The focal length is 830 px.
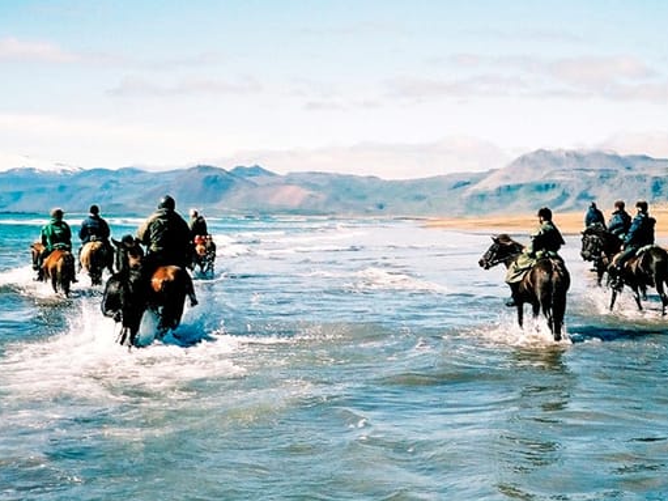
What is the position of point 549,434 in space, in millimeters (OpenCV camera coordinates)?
(2270, 1949, 8444)

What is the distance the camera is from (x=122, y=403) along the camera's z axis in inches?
422

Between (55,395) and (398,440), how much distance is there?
503 cm

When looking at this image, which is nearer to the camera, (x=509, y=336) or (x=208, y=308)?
(x=509, y=336)

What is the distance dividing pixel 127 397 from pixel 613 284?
39.2ft

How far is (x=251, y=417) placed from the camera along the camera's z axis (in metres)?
9.65

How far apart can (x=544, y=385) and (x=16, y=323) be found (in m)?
12.5

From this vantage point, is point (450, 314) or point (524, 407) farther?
point (450, 314)

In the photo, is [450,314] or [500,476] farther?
[450,314]

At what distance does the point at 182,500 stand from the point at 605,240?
15217 mm

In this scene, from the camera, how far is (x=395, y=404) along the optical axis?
1020cm

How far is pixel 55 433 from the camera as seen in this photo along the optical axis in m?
9.32

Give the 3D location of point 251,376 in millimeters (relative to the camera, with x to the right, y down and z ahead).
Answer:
(-1147, 1818, 12221)

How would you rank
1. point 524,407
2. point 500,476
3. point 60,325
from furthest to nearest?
1. point 60,325
2. point 524,407
3. point 500,476

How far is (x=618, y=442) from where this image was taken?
8006 mm

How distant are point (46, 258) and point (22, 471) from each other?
1801cm

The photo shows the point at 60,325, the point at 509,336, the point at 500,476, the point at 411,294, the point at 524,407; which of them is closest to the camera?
the point at 500,476

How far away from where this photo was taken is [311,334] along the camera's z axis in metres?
16.3

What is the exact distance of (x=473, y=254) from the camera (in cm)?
4565

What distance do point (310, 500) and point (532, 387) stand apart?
502 centimetres

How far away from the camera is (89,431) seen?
9.38 m

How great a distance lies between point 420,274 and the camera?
3179 cm

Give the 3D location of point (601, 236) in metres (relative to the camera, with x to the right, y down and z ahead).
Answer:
(6.61, -0.36, 19.70)
